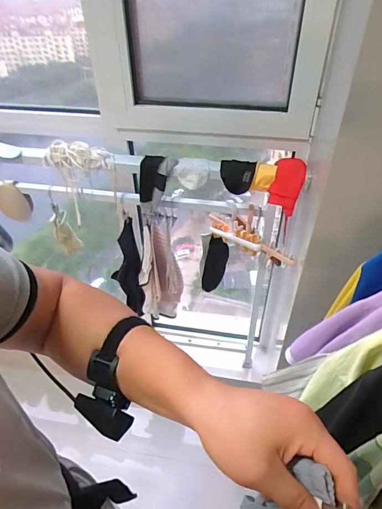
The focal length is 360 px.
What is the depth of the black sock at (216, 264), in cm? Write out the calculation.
Opposite edges: (221, 238), (209, 292)
Actual size ≈ 19.9 cm
Apparent size = √((221 - 209)² + (292 - 238)²) = 55 px
Depth = focal length · actual size / apparent size = 360 · 19.9 / 55 = 130.3 cm
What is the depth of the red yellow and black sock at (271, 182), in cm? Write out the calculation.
Opposite edges: (220, 177), (305, 177)
Actual size ≈ 22.8 cm
Apparent size = 305 - 220 = 85 px
Depth = focal length · actual size / apparent size = 360 · 22.8 / 85 = 96.6 cm
